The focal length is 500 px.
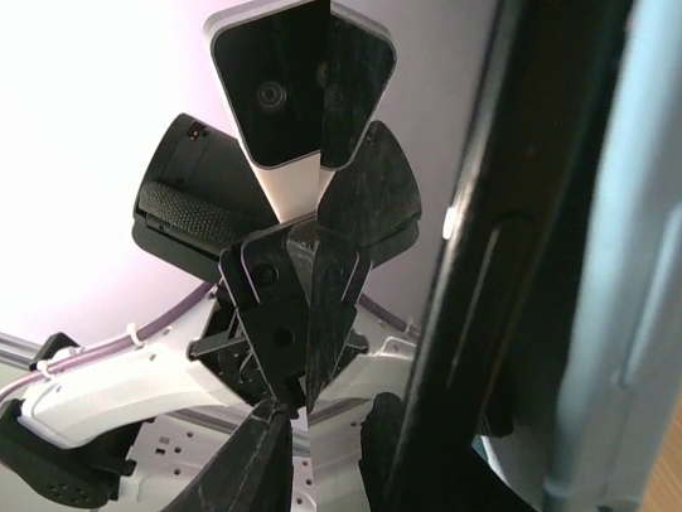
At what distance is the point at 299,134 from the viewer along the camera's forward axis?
145 millimetres

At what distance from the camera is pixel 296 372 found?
0.167m

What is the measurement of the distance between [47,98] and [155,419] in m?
0.411

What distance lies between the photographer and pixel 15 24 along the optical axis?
54.7 cm

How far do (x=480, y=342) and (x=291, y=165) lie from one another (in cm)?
10.4

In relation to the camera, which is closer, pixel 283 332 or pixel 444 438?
pixel 444 438

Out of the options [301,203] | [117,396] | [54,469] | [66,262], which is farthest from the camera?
[66,262]

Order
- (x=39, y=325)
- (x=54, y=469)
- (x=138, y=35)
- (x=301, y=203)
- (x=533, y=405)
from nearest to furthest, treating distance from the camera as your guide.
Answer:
(x=533, y=405) → (x=301, y=203) → (x=54, y=469) → (x=138, y=35) → (x=39, y=325)

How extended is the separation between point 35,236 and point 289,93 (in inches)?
26.32

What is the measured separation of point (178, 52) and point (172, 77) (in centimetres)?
3.0

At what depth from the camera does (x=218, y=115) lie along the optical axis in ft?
1.968

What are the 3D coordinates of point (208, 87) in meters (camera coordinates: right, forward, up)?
(-0.157, 0.584, 0.200)

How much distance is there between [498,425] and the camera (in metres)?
0.085

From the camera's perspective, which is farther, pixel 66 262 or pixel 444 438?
pixel 66 262

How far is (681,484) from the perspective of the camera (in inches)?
12.73

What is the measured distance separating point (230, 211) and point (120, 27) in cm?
45.4

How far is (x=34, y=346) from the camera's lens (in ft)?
2.485

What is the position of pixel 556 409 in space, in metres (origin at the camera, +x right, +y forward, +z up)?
(0.030, 0.068, -0.021)

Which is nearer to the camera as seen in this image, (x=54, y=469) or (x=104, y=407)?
(x=104, y=407)

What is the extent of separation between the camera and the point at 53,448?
37.7 centimetres

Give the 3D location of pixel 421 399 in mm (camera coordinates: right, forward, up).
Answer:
(10, 62, -18)

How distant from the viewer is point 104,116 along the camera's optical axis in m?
0.597

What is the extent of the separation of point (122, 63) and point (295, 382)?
0.537 metres
